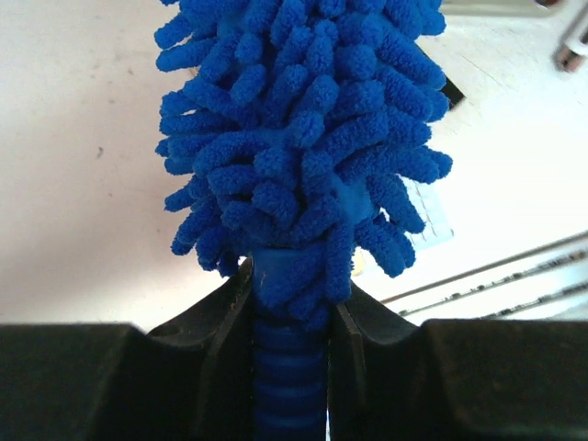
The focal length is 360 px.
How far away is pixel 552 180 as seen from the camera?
34.1 centimetres

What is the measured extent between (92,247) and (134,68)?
184 mm

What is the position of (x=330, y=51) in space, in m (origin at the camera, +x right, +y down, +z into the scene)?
(0.009, -0.042, 0.090)

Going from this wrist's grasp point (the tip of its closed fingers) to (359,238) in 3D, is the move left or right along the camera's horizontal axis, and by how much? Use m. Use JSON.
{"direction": "right", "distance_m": 0.020}

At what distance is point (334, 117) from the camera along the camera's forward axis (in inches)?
3.66

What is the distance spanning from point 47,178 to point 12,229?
63mm

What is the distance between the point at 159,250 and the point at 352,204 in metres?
0.301

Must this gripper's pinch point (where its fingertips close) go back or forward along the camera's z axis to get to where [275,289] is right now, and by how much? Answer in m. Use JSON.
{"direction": "back", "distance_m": 0.051}

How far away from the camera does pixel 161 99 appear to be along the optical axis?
355 mm

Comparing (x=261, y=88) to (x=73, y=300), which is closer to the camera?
(x=261, y=88)

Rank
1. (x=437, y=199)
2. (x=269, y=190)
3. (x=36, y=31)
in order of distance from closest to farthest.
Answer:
(x=269, y=190)
(x=437, y=199)
(x=36, y=31)

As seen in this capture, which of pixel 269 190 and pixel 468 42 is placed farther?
pixel 468 42

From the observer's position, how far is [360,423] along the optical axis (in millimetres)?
72

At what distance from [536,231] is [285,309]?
1.103ft

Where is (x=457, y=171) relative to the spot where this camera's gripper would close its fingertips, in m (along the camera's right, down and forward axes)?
(0.159, -0.065, 0.195)

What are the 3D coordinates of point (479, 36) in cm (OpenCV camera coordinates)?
(17.7, -17.6, 34.1)

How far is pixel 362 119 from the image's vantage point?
3.55 inches

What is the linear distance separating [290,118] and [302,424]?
86 mm

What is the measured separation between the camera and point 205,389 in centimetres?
5.5

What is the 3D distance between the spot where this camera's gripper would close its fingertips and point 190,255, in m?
0.231

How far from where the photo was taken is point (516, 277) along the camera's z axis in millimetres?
344

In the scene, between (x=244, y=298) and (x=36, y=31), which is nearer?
(x=244, y=298)

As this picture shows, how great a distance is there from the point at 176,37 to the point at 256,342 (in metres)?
0.096

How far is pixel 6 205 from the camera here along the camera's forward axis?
14.35 inches

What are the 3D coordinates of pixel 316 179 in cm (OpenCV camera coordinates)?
(0.6, -1.0, 9.2)

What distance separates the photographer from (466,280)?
1.133ft

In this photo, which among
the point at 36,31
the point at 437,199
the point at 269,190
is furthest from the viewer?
the point at 36,31
